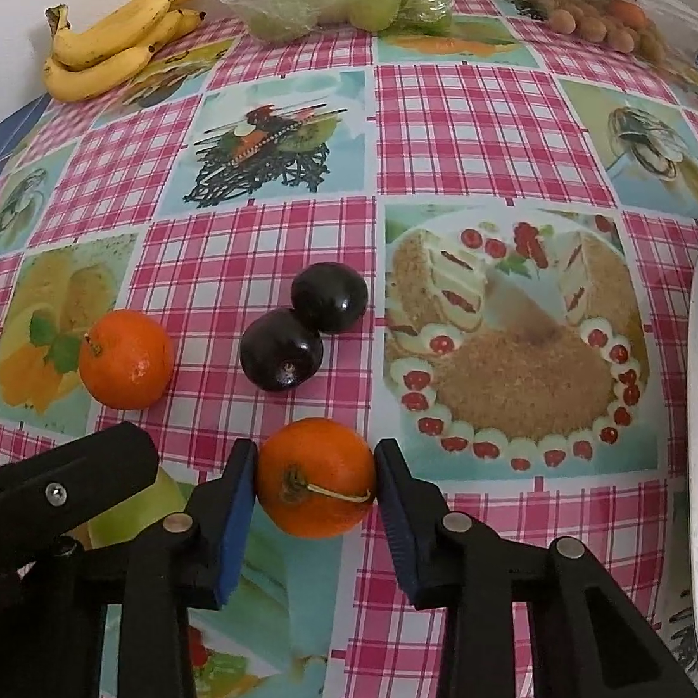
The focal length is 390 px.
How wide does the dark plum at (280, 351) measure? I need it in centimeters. I'd say 2.7 cm.
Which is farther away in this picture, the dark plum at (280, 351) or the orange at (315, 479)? The dark plum sits farther back.
